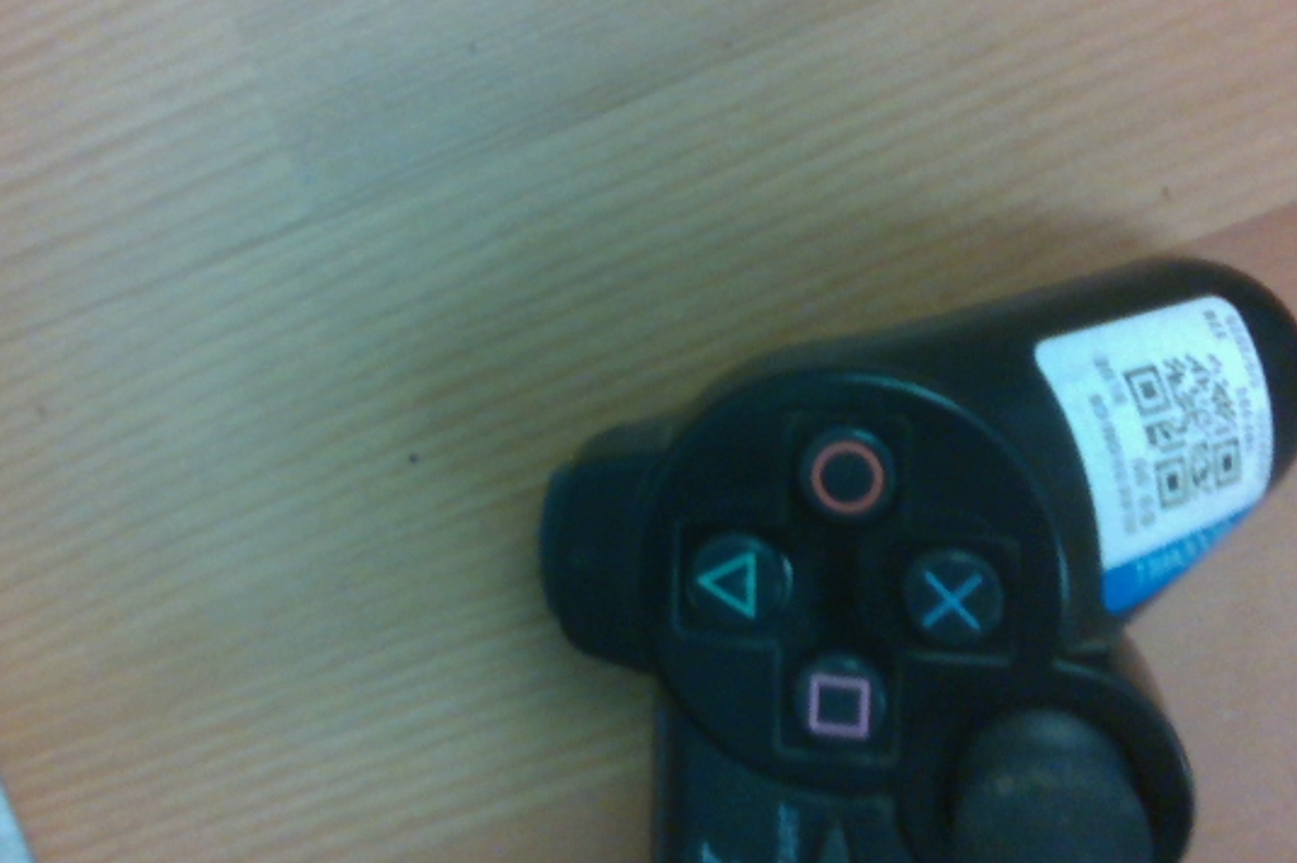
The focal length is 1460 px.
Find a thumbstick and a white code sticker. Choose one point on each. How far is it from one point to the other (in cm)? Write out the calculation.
Thumbstick: at (1055, 820), depth ≈ 15.0 cm
White code sticker: at (1162, 425), depth ≈ 16.2 cm
Offset across the image ≈ 4.3 cm
Depth offset = 16.2 - 15.0 = 1.2 cm
Distance = √(offset across the image² + depth offset²) = √(4.3² + 1.2²) = 4.5 cm
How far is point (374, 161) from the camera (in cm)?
21.7
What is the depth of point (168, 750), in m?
0.227
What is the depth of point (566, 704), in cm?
22.6
